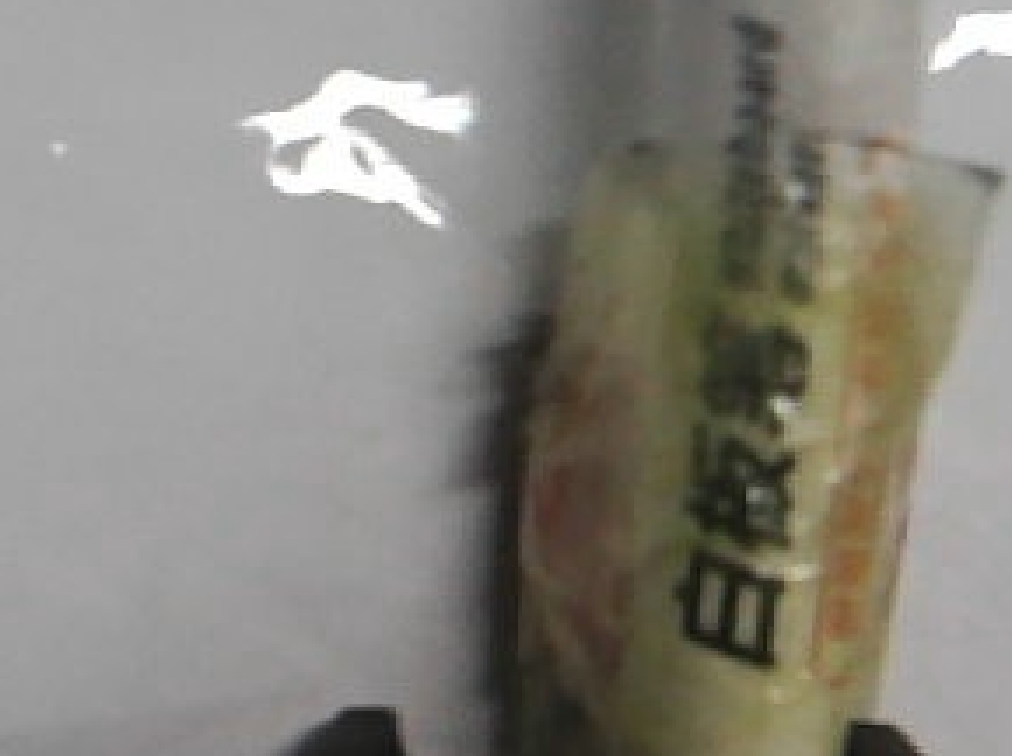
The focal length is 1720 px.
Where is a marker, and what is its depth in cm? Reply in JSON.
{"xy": [765, 260], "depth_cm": 9.1}
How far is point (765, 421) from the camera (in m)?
0.092
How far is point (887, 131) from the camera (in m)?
0.093
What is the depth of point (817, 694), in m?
0.096
